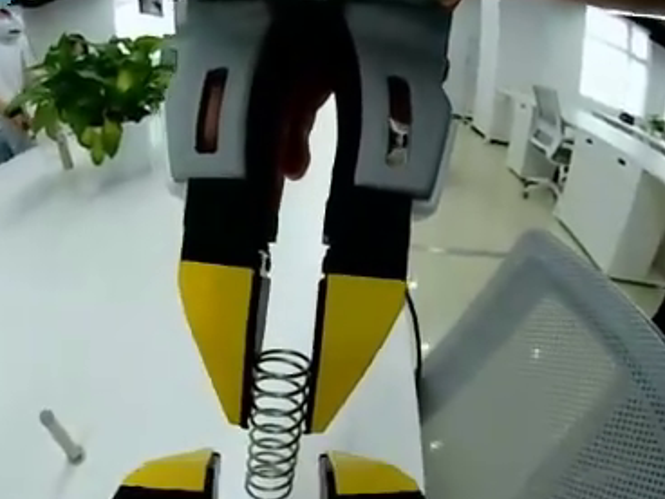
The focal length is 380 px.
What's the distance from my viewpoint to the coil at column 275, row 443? Around 9.8 centimeters.
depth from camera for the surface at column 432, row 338 Around 148.2 centimeters.
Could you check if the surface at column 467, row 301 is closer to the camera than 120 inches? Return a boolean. True
